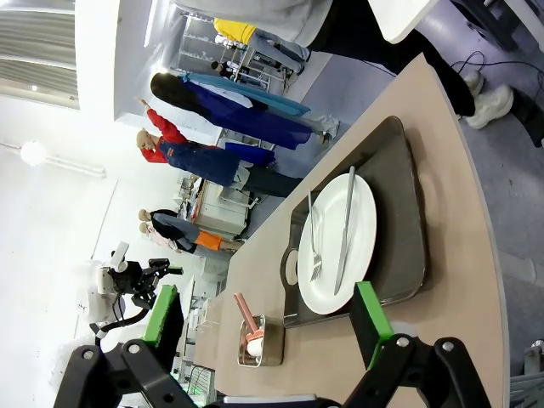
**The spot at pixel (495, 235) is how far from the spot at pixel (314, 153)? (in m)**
2.113 m

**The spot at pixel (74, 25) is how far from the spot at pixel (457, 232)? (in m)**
4.383 m

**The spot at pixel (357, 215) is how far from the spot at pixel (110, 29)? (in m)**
3.619 m

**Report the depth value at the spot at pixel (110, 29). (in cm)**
273.3 cm

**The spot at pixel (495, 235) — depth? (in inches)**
40.1 in

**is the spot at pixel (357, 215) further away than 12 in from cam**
yes

